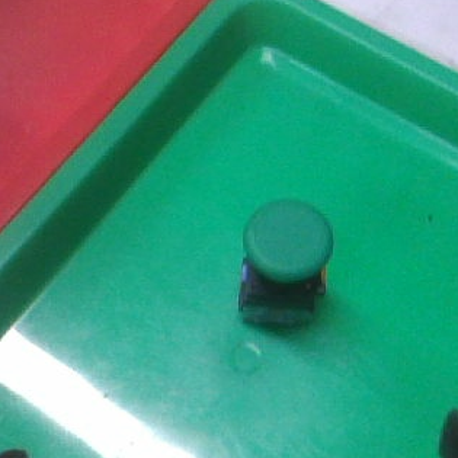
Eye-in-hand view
Before I do anything, I need to know how wide the green button is. [inches] Answer: 1.4 inches
what depth is the green button at
[inches] Answer: 11.6 inches
